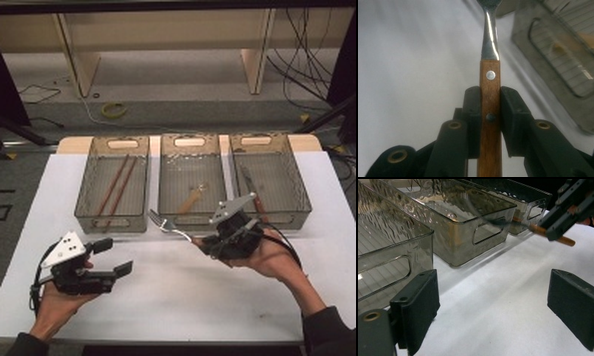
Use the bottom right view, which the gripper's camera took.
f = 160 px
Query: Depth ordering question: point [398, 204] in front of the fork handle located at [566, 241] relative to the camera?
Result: No
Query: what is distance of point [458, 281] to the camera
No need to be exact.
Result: Roughly 229 millimetres
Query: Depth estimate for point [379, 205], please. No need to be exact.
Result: Roughly 249 millimetres
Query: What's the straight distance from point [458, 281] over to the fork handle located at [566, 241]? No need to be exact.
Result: Roughly 174 millimetres
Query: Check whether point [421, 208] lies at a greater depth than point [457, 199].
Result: No
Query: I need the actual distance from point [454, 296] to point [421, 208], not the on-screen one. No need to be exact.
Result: Roughly 138 millimetres
